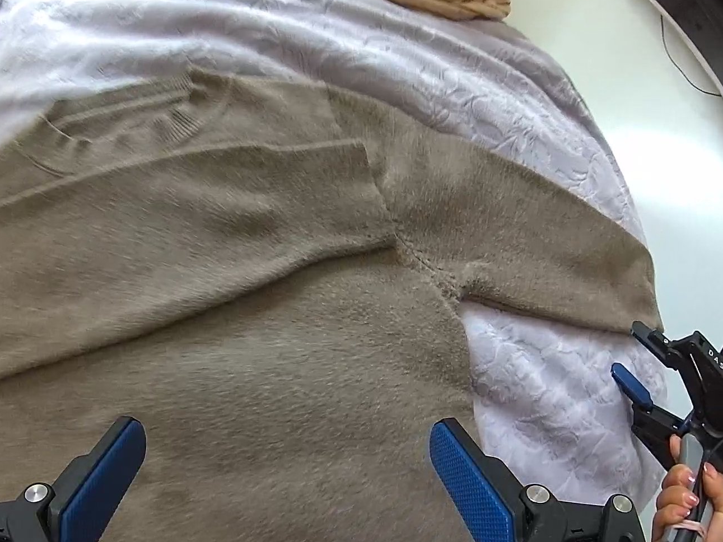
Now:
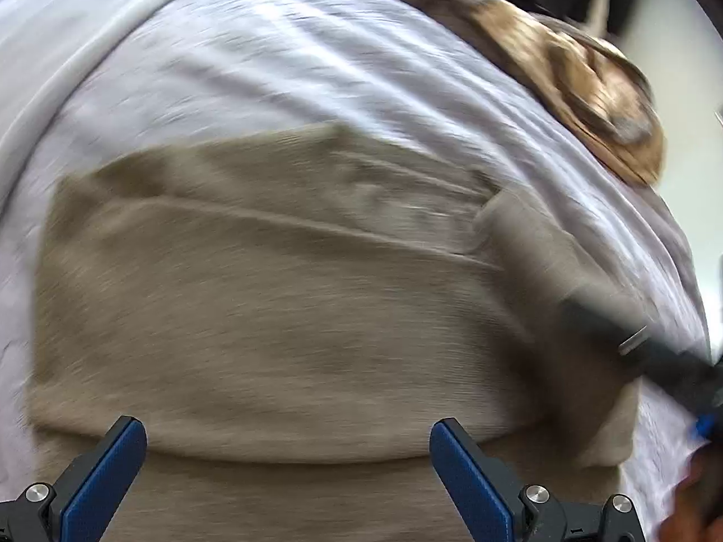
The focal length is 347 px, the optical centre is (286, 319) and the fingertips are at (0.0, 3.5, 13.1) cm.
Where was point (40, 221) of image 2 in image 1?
out of view
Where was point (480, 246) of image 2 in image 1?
[183, 136]
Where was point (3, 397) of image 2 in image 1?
out of view
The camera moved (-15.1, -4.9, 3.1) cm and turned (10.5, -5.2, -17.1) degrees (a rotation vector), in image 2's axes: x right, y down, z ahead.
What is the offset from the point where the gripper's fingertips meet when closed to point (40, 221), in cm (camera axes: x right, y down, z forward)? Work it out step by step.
In image 1: out of view, so can't triangulate
Depth by eye ≈ 18.3 cm
Right of the camera ≈ -16.5 cm
Down from the camera ≈ -6.6 cm
From the fingertips = (right, down, depth) - fingertips = (-16.5, -6.6, 18.3) - (0.0, 3.5, 13.1) = (-16.5, -10.1, 5.2) cm
Between the fingers? no
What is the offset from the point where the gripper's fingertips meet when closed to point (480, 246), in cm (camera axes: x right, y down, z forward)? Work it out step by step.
In image 1: (183, 136)
Lens distortion: too large to triangulate
Depth by eye ≈ 21.0 cm
Right of the camera ≈ 13.5 cm
Down from the camera ≈ -5.0 cm
From the fingertips = (right, down, depth) - fingertips = (13.5, -5.0, 21.0) - (0.0, 3.5, 13.1) = (13.5, -8.5, 7.9) cm
Between the fingers? no
